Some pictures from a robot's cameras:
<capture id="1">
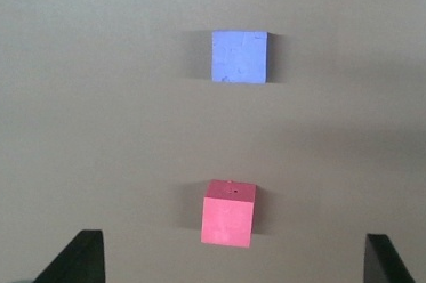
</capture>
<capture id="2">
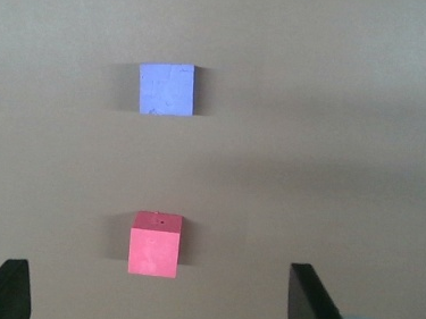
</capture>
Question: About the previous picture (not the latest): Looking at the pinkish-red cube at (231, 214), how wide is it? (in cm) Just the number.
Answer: 6.3

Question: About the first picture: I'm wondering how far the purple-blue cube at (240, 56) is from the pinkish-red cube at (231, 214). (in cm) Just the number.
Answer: 19.0

